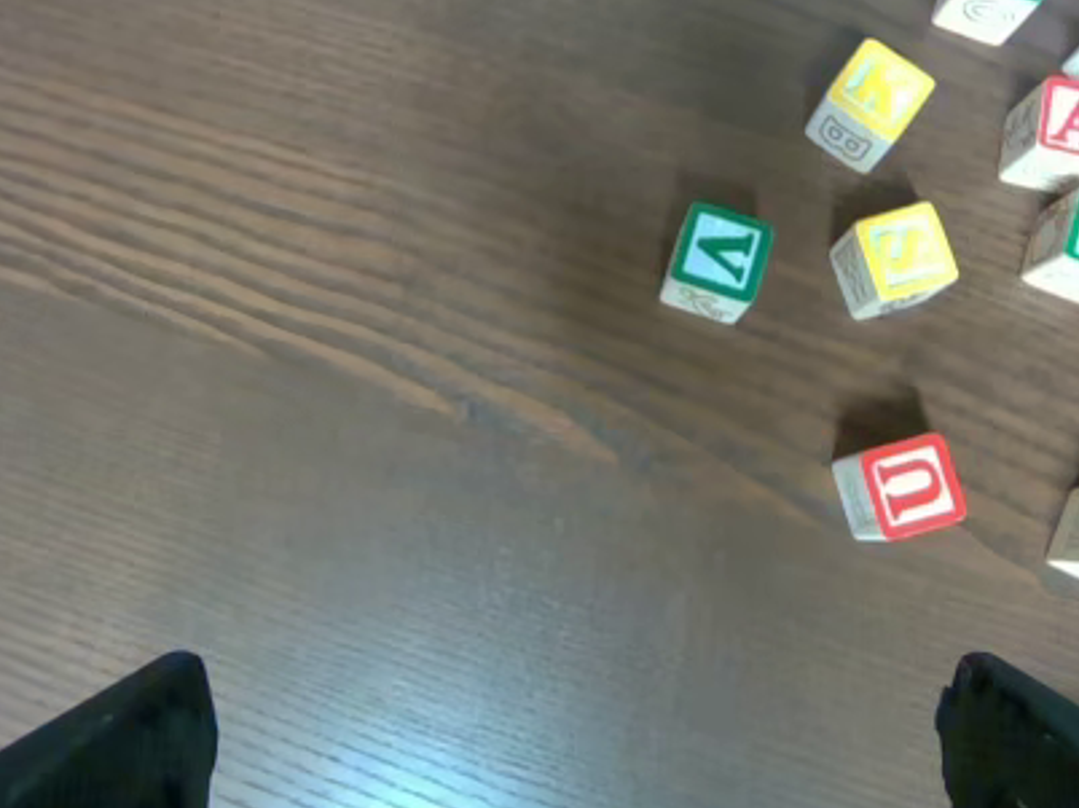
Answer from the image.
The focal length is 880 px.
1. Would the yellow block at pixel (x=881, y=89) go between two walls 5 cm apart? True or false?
True
